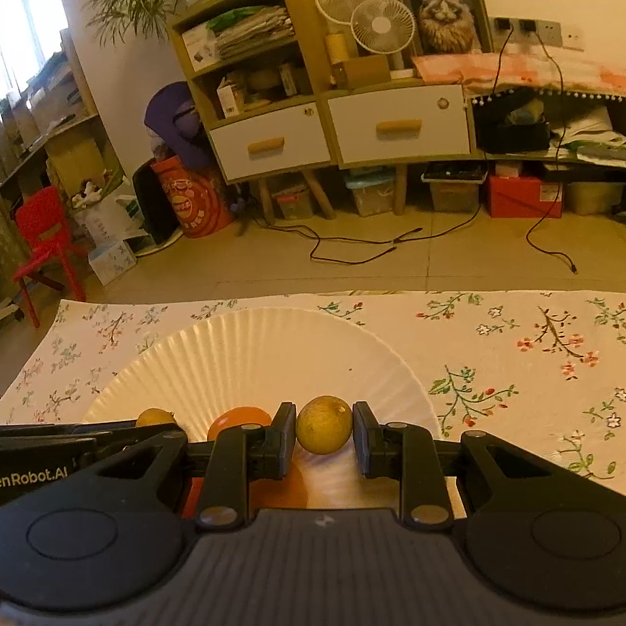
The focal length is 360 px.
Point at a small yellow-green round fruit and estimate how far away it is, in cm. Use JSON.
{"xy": [324, 424], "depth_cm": 13.8}
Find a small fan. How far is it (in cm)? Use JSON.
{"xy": [384, 24], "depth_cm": 70.5}
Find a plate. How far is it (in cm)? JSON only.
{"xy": [240, 351], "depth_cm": 21.4}
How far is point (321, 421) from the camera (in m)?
0.14
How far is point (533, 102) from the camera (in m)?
0.63
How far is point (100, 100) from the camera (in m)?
1.19
